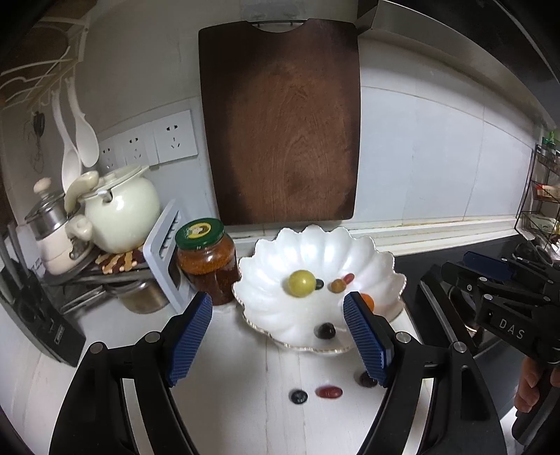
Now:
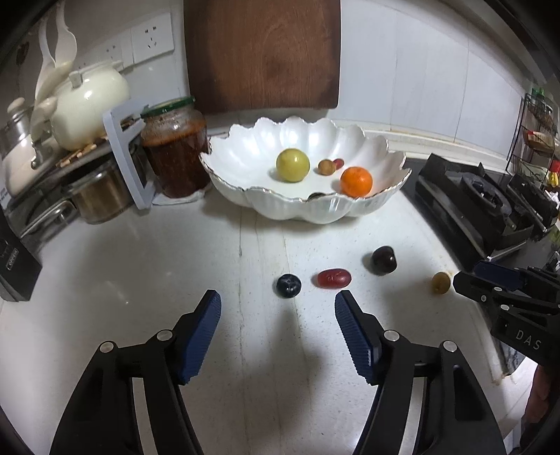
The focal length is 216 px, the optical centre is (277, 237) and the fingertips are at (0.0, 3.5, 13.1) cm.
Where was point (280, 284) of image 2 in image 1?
[293, 396]
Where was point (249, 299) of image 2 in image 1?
[272, 403]
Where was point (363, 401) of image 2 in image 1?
out of view
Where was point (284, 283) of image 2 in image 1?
[296, 396]
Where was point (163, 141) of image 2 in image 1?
[199, 271]
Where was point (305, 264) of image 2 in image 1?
[313, 381]
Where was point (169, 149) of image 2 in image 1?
[204, 277]
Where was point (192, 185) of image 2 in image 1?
[225, 297]
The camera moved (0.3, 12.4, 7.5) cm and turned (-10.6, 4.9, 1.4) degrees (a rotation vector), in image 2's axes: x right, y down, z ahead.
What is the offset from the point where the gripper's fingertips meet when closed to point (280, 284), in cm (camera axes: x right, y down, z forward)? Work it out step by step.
Same point in image 1: (293, 396)
Lens distortion: too large to triangulate
Depth by eye: about 18.7 cm
Right of the camera = (x - centre x) * depth / focal length = (280 - 277) * 18.7 / 216 = 0.3 cm
Down from the camera = (y - centre y) * depth / focal length = (284 - 237) * 18.7 / 216 = 4.1 cm
From the fingertips = (right, down, depth) - fingertips = (0.3, 4.1, 18.7) - (0.0, 3.5, 13.1) = (0.3, 0.6, 5.6) cm
If I closed now, would that point be between the fingertips? no
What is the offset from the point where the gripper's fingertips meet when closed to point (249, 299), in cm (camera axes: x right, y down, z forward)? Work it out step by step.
Same point in image 1: (272, 403)
Lens distortion: too large to triangulate
Depth by eye: about 19.0 cm
Right of the camera: about -2.5 cm
Down from the camera: about 5.6 cm
From the fingertips = (right, down, depth) - fingertips = (-2.5, 5.6, 19.0) - (0.0, 3.5, 13.1) = (-2.5, 2.1, 5.9) cm
If I closed now, would that point be between the fingertips? no
